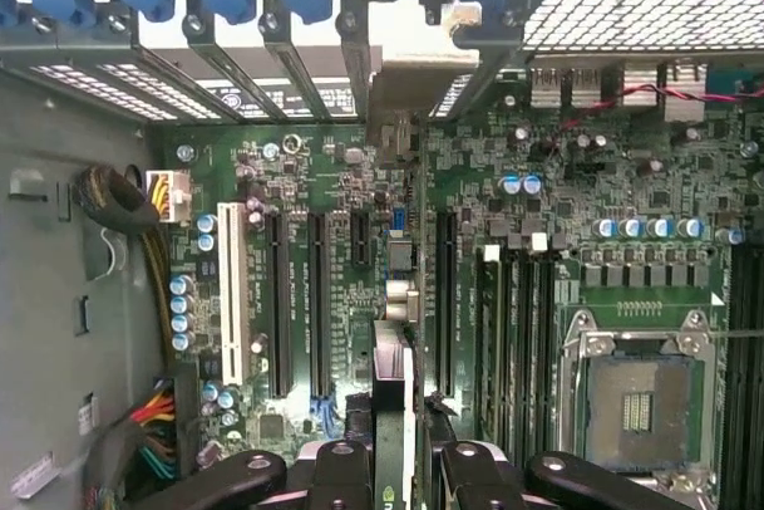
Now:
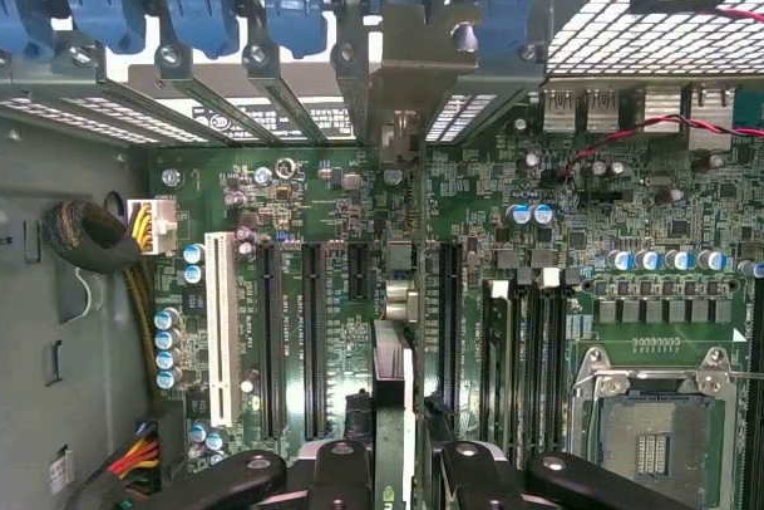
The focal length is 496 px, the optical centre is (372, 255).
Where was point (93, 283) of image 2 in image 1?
[116, 245]
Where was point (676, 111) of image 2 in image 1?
[653, 84]
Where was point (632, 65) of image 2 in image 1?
[610, 41]
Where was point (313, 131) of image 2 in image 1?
[317, 107]
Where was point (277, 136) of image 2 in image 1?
[285, 113]
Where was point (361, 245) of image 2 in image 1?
[363, 214]
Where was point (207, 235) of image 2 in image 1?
[220, 205]
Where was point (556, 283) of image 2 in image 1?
[544, 247]
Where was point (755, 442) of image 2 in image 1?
[733, 399]
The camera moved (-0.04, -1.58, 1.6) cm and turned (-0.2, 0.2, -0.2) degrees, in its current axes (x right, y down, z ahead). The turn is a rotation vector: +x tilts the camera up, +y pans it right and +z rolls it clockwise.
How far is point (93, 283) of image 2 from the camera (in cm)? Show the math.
In image 1: (116, 245)
Lens distortion: small
With the camera's turn undone = (116, 245) rotated by (0.2, -0.2, 0.2) degrees = (114, 242)
Parallax in y = 242 − 283 = -41 px
Pixels from centre = 242 − 255 = -13 px
Depth = (focal length × move down − pixels from centre × move ahead) / parallax = (496 × (-1.58) − (-13) × 1.6) / (-41) = (-783.68 − (-20.8)) / (-41) = -762.88 / (-41) = 18.6 cm
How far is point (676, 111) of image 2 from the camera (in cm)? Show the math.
In image 1: (653, 84)
Lens distortion: small
With the camera's turn undone = (653, 84) rotated by (0.2, -0.2, 0.2) degrees = (652, 83)
Parallax in y = 83 − 111 = -28 px
Pixels from centre = 83 − 255 = -172 px
Depth = (focal length × move down − pixels from centre × move ahead) / parallax = (496 × (-1.58) − (-172) × 1.6) / (-28) = (-783.68 − (-275.2)) / (-28) = -508.48 / (-28) = 18.2 cm
